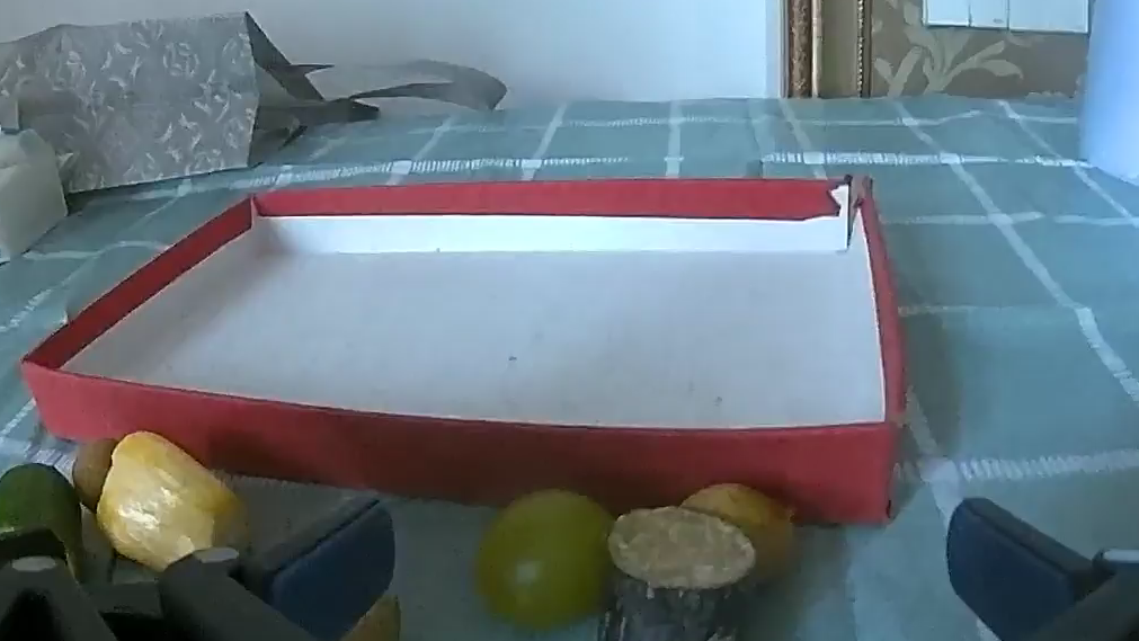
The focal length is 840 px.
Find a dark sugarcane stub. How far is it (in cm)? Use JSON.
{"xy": [679, 579], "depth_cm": 16.7}
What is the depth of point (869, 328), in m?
0.323
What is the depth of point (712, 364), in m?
0.307
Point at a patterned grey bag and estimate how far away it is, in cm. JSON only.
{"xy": [190, 96], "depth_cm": 54.2}
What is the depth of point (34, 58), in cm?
50.8
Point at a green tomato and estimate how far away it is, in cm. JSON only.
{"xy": [541, 559], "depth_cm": 18.8}
